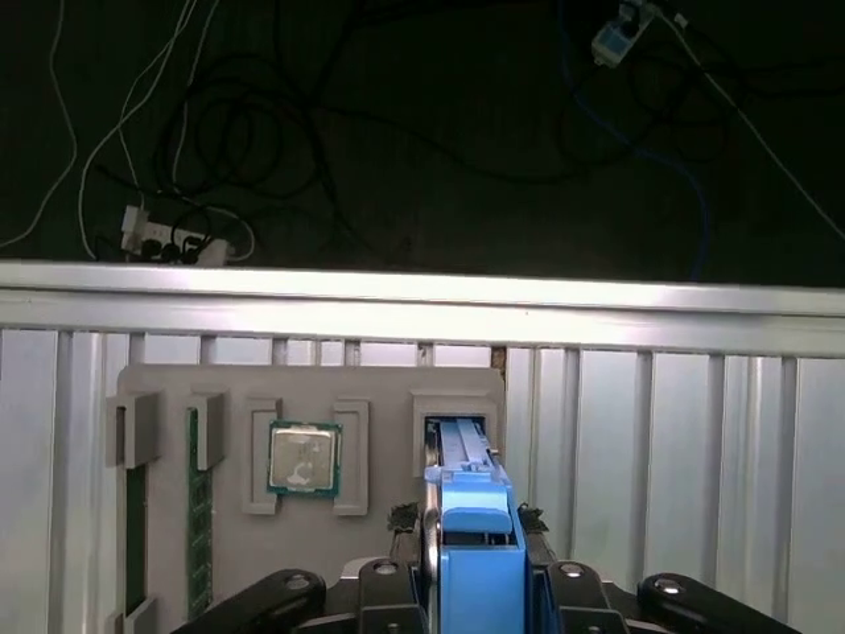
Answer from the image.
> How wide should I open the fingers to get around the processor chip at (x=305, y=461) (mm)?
Approximately 35 mm.
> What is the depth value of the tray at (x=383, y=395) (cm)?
Approximately 27.4 cm.
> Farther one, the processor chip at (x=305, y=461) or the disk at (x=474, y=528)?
The processor chip.
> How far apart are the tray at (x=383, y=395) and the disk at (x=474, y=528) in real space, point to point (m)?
Approximately 0.141 m.
